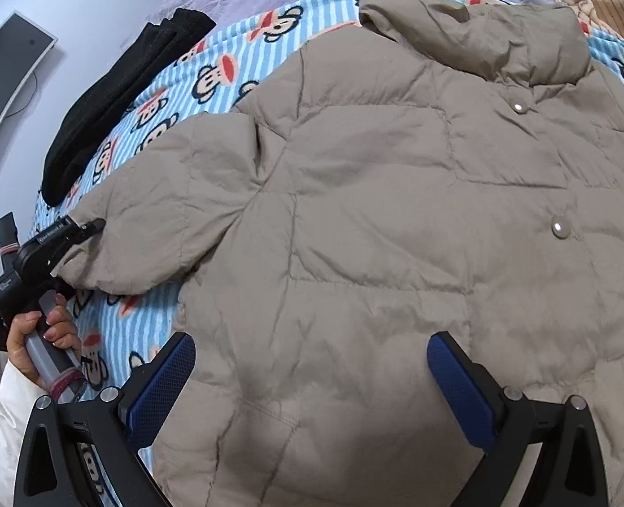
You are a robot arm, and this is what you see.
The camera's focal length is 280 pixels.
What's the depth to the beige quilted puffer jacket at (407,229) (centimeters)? about 14.8 centimetres
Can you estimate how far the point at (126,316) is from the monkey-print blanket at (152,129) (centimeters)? about 23.8 centimetres
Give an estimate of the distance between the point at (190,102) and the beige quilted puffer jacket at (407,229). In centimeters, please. about 30.2 centimetres
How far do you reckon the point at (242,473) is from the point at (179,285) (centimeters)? about 15.6 centimetres
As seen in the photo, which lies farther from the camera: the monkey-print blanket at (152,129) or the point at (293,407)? the monkey-print blanket at (152,129)
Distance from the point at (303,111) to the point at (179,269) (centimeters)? about 14.7 centimetres
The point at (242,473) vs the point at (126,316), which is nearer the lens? the point at (242,473)
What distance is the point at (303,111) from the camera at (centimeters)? about 18.6 centimetres
